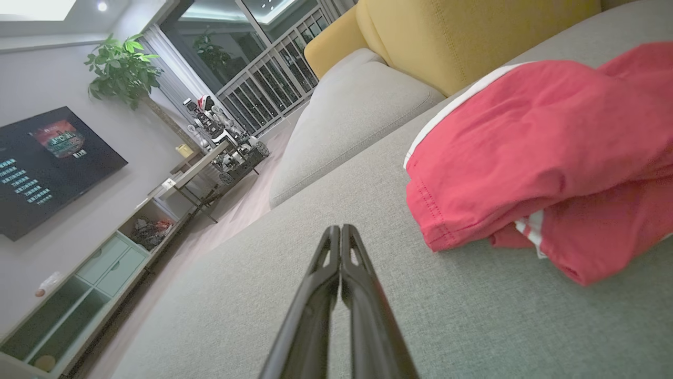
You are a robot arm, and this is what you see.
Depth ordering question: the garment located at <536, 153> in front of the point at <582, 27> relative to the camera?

yep

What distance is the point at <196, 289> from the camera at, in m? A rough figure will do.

I'd estimate 0.46 m.

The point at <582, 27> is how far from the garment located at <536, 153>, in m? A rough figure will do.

About 0.41 m.

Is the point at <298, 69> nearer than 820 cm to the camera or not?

yep

